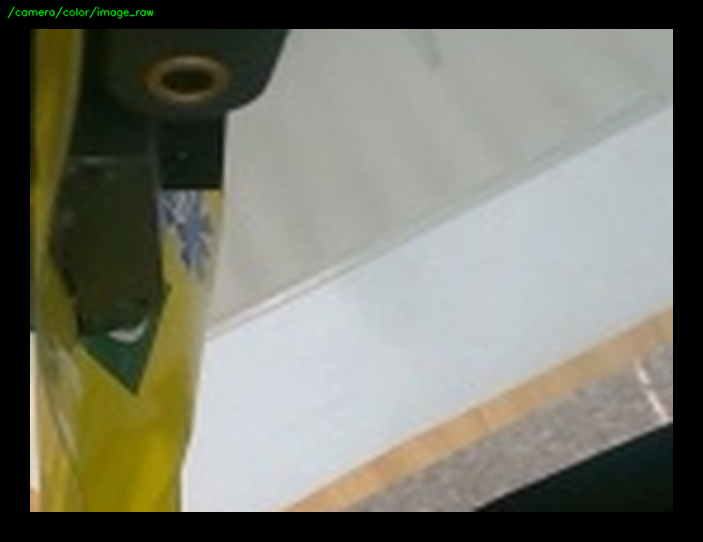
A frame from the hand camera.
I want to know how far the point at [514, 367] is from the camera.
0.387 m
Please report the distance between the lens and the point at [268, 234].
0.219 m
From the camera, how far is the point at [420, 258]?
0.343 m
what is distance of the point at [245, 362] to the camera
0.351 m
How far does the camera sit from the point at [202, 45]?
0.068 m
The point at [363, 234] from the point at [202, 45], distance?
0.143 m
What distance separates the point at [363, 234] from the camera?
0.211 m
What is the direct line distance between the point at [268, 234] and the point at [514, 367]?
0.188 m
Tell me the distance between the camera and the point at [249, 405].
0.364 m
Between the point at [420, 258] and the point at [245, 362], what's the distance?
0.068 m
